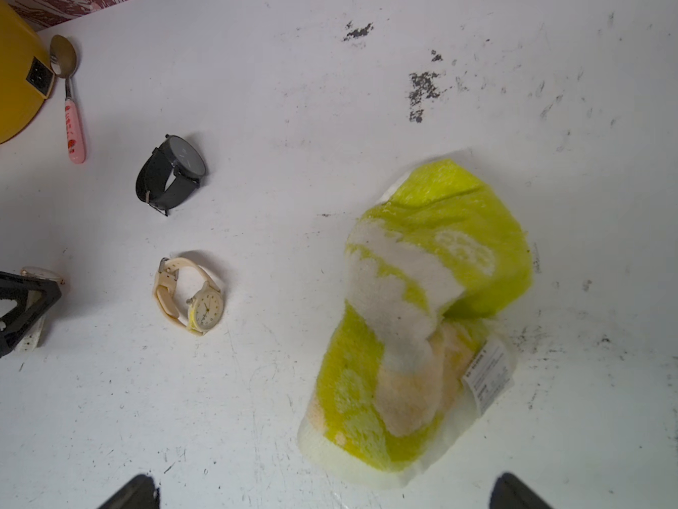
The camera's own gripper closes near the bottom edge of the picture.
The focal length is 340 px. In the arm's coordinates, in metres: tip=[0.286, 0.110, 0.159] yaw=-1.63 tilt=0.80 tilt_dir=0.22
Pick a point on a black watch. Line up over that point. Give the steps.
Black watch: at (176, 159)
Spot straight below the gripper: (365, 459)
Error right in the picture ≈ -0.162 m
Error up in the picture ≈ 0.209 m
Picture right, in the arm's axes = (cos(yaw), sin(yaw)) = (cos(-1.63), sin(-1.63)) = (-0.059, -0.998)
Picture up, in the arm's axes = (-sin(yaw), cos(yaw)) = (0.998, -0.059)
Move = error right × picture right + error up × picture up = -0.162 × (-0.059, -0.998) + 0.209 × (0.998, -0.059) = (0.218, 0.149) m
Target = tip + move = (0.286, 0.110) + (0.218, 0.149) = (0.504, 0.259) m
Distance to move = √(0.218² + 0.149²) = 0.264 m
Already lined up (within 0.02 m)? 0.264 ≥ 0.02, so no
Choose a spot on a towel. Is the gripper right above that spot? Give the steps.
Towel: at (439, 260)
Spot straight below the gripper: (365, 459)
Error right in the picture ≈ 0.038 m
Error up in the picture ≈ 0.081 m
Picture right, in the arm's axes = (cos(yaw), sin(yaw)) = (cos(-1.63), sin(-1.63)) = (-0.059, -0.998)
Picture up, in the arm's axes = (-sin(yaw), cos(yaw)) = (0.998, -0.059)
Move = error right × picture right + error up × picture up = 0.038 × (-0.059, -0.998) + 0.081 × (0.998, -0.059) = (0.079, -0.043) m
Target = tip + move = (0.286, 0.110) + (0.079, -0.043) = (0.365, 0.067) m
Distance to move = √(0.079² + (-0.043)²) = 0.090 m
Lined up (within 0.02 m)? 0.090 ≥ 0.02, so no
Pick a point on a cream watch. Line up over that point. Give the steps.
Cream watch: at (207, 304)
Spot straight below the gripper: (365, 459)
Error right in the picture ≈ -0.133 m
Error up in the picture ≈ 0.093 m
Picture right, in the arm's axes = (cos(yaw), sin(yaw)) = (cos(-1.63), sin(-1.63)) = (-0.059, -0.998)
Picture up, in the arm's axes = (-sin(yaw), cos(yaw)) = (0.998, -0.059)
Move = error right × picture right + error up × picture up = -0.133 × (-0.059, -0.998) + 0.093 × (0.998, -0.059) = (0.101, 0.127) m
Target = tip + move = (0.286, 0.110) + (0.101, 0.127) = (0.387, 0.237) m
Distance to move = √(0.101² + 0.127²) = 0.162 m
Already lined up (within 0.02 m)? 0.162 ≥ 0.02, so no
